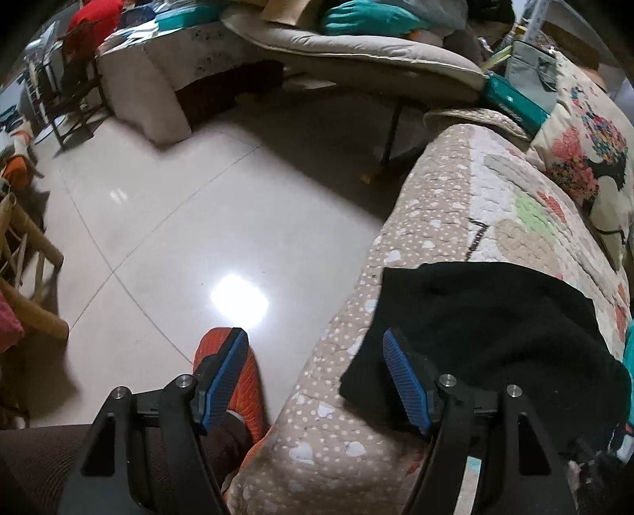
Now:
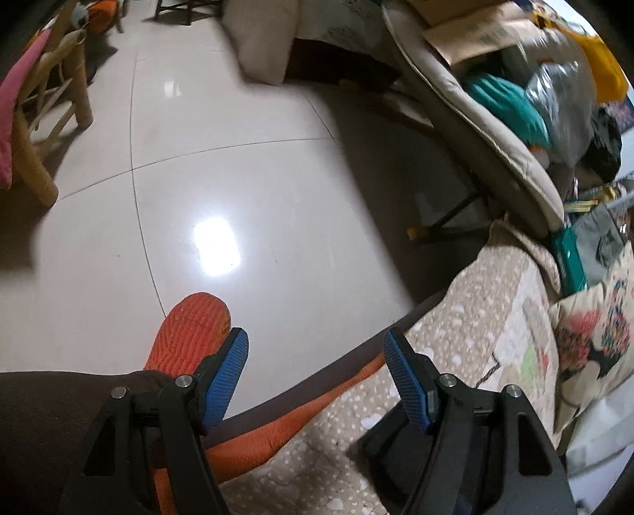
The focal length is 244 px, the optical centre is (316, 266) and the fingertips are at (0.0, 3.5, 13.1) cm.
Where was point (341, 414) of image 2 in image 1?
[326, 352]
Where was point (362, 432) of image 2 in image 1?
[352, 359]
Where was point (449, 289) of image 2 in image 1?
[400, 194]
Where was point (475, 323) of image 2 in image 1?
[434, 204]
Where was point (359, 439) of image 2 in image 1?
[352, 368]
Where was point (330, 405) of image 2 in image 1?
[314, 350]
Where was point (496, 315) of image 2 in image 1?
[455, 186]
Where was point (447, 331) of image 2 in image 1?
[407, 227]
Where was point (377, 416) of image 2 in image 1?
[362, 336]
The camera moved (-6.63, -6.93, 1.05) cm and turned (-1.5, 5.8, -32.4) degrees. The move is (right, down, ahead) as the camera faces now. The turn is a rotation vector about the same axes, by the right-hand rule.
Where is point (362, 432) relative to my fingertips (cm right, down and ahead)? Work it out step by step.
In image 1: (352, 359)
Lens distortion: too large to triangulate
Depth by eye ≈ 16.1 cm
Right of the camera ≈ 3.7 cm
Down from the camera ≈ 13.3 cm
From the fingertips = (right, down, depth) - fingertips = (3.7, 13.3, 16.1) - (0.0, 3.5, 13.1) = (3.7, 9.8, 3.0) cm
Would the fingertips close on that exact spot? no
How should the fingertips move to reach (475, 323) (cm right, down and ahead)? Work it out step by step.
In image 1: (434, 204)
Lens distortion: too large to triangulate
Depth by eye ≈ 24.2 cm
Right of the camera ≈ 19.1 cm
Down from the camera ≈ 6.8 cm
From the fingertips = (right, down, depth) - fingertips = (19.1, 6.8, 24.2) - (0.0, 3.5, 13.1) = (19.1, 3.3, 11.1) cm
Would the fingertips close on that exact spot? no
